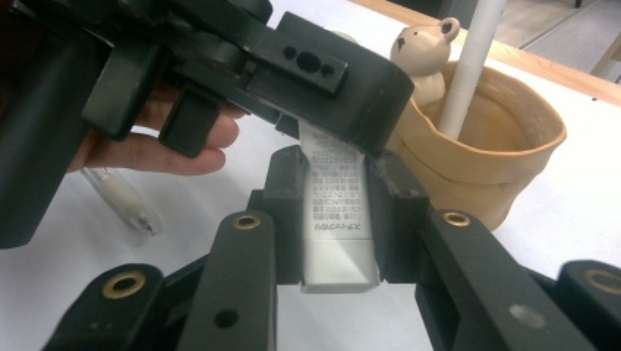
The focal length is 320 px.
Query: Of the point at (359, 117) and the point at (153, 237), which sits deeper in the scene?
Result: The point at (153, 237)
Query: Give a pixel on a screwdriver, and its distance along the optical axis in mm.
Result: Not in this picture
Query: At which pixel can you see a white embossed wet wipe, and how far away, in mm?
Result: No white embossed wet wipe in this image
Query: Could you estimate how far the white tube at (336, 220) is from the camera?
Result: ~83 millimeters
